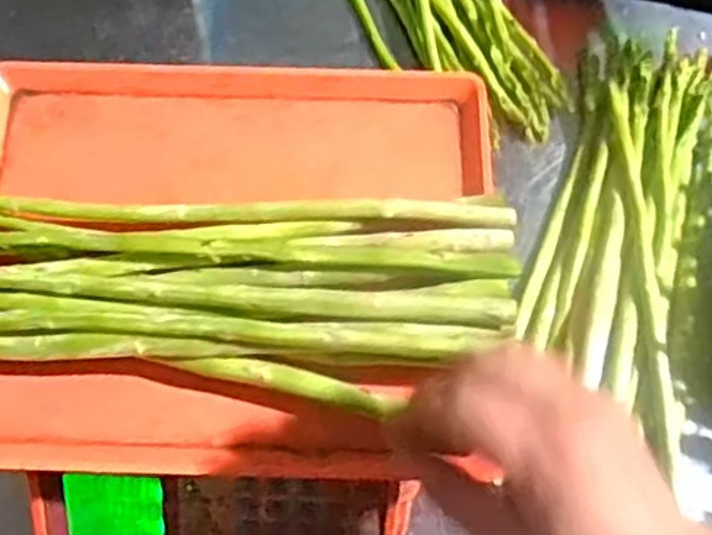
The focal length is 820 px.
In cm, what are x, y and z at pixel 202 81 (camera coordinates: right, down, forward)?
(-9.3, -11.3, 48.9)

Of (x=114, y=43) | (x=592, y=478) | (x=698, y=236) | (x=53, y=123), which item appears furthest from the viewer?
(x=114, y=43)

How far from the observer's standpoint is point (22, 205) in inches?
17.20

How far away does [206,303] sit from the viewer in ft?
1.325

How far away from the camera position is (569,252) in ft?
1.915

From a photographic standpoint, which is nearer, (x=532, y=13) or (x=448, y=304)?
(x=448, y=304)

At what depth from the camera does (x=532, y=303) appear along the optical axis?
577 mm

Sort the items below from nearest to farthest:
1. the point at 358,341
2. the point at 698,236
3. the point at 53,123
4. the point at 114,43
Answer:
the point at 358,341
the point at 53,123
the point at 698,236
the point at 114,43

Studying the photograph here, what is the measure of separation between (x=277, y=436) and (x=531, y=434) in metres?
0.160

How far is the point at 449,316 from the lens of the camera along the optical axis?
402mm

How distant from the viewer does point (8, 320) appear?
39.8cm

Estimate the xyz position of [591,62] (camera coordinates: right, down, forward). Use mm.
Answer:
(182, -160, 645)

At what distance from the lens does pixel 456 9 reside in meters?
0.639

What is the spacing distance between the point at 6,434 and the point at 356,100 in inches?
10.53

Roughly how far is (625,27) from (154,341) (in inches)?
18.45

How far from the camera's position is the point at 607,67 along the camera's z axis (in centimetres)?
62.4

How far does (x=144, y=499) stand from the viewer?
0.458 meters

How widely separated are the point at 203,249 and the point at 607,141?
1.081 feet

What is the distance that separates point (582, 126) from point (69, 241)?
39.1 centimetres

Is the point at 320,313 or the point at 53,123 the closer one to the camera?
the point at 320,313

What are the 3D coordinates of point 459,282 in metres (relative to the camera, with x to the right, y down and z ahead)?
(0.051, 0.008, 0.416)

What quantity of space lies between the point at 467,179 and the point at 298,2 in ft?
0.891

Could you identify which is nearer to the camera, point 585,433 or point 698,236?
point 585,433
